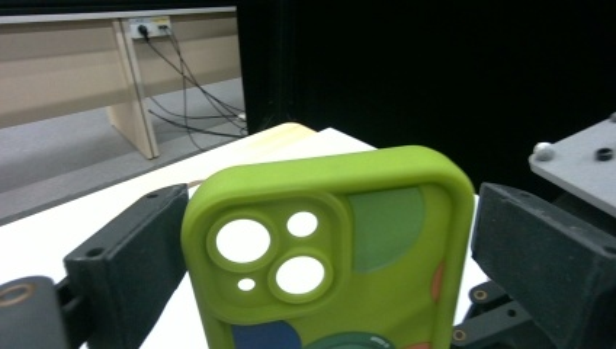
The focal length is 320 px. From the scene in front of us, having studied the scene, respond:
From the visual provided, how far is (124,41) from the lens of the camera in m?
1.330

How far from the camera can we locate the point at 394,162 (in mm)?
80

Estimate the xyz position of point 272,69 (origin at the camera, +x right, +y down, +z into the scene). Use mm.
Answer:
(-149, -453, 1347)

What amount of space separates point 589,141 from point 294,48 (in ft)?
4.320

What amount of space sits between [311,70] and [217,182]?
4.338ft

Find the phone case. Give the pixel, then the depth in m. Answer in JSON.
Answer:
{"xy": [327, 255], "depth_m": 0.081}

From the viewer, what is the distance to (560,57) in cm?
72.8

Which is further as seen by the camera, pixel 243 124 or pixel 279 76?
pixel 243 124

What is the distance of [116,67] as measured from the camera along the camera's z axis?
138.0 cm

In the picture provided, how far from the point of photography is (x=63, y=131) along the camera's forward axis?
189.5 centimetres

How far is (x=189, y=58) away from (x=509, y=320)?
67.68 inches

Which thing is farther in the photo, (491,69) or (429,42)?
(429,42)

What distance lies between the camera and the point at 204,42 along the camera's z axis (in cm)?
158.2

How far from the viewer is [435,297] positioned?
9.1 centimetres

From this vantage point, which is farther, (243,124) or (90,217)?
(243,124)

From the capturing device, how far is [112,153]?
5.607 ft

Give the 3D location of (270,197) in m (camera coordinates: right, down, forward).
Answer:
(-0.009, 0.005, 0.075)

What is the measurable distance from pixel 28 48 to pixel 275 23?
3.031ft
